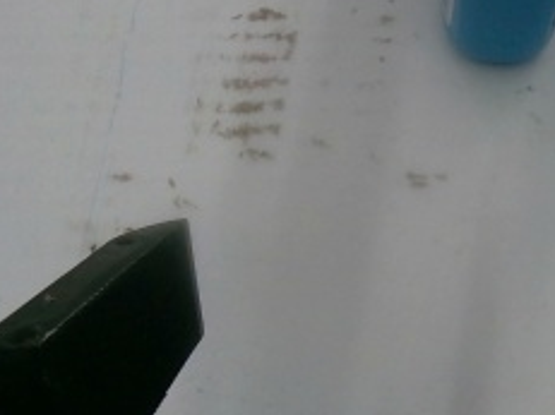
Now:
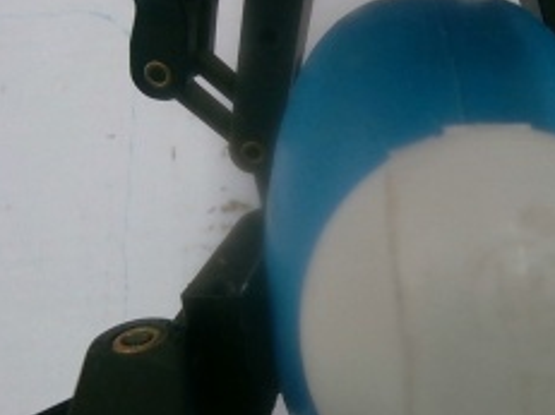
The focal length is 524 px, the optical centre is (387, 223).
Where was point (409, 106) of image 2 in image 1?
moved
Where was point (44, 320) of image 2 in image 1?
[12, 126]
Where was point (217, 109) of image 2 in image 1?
moved
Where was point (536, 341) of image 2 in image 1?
out of view
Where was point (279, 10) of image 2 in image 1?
moved
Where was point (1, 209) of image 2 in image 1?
out of view
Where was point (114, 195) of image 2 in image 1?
out of view
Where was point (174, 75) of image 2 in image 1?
moved
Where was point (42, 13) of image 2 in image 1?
out of view
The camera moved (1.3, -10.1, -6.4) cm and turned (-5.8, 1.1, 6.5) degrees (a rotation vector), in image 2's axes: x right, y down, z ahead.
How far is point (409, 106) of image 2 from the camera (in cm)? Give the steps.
Same point in image 1: it moved, so can't triangulate
Depth ≈ 6.2 cm
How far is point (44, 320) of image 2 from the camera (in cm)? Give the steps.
Same point in image 1: (12, 126)
Lens distortion: small
Corrected for the turn = (12, 126) rotated by (5.8, -1.1, -6.5) degrees = (-23, 114)
Parallax in y = 114 - 320 = -206 px
Pixels from centre = 114 - 223 = -109 px
Depth = (focal length * move down - pixels from centre * move ahead) / parallax = (524 * (-10.1) - (-109) * (-6.4)) / (-206) = (-5292.4 - 697.6) / (-206) = -5990 / (-206) = 29.1 cm
